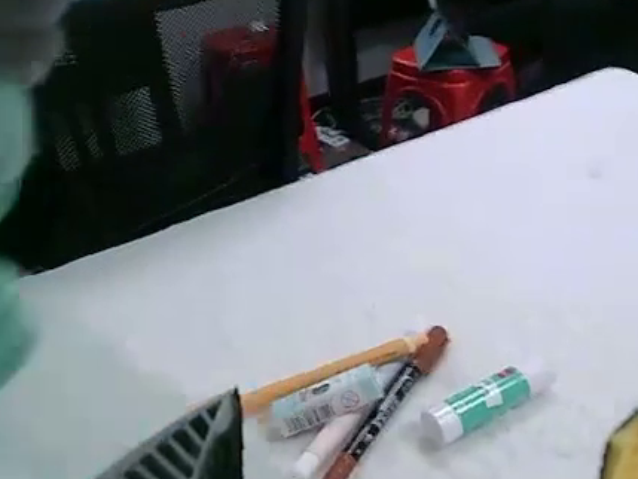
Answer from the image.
Say the depth of the spot at 356,136.
(a) 3.680 metres
(b) 2.349 metres
=> (b) 2.349 metres
If I'm looking through this camera, how far away is the spot at 98,345?
(a) 0.791 metres
(b) 0.437 metres
=> (b) 0.437 metres
Where along the depth axis is the spot at 571,277, counting from the camera?
(a) 0.462 metres
(b) 0.653 metres
(c) 0.232 metres
(d) 0.328 metres
=> (a) 0.462 metres
Has the spot at 197,101 got more than 2 metres of space between it and the camera?
(a) Yes
(b) No
=> (b) No
Roughly how far is the spot at 371,342 from the spot at 249,17 in the actual scene?
(a) 0.340 metres
(b) 0.158 metres
=> (a) 0.340 metres
Is the spot at 371,342 out past 0.2 metres from the camera?
(a) No
(b) Yes
=> (b) Yes
Tell me the distance from the camera to the spot at 503,241.
(a) 0.763 metres
(b) 0.505 metres
=> (b) 0.505 metres
